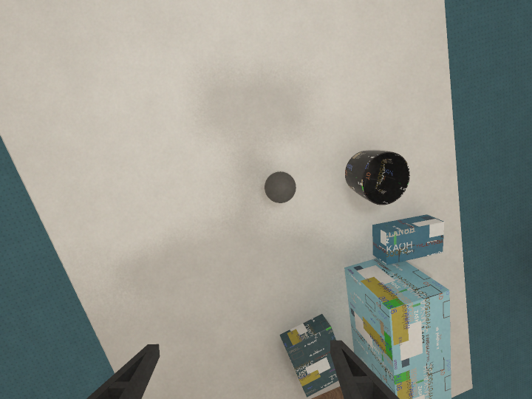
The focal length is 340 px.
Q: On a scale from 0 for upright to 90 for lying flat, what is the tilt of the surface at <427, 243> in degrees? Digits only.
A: 90
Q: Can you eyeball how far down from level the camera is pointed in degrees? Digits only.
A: 70
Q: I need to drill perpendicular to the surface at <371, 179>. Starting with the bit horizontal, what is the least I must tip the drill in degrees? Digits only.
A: 90
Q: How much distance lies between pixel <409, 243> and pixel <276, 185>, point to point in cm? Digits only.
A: 23.1
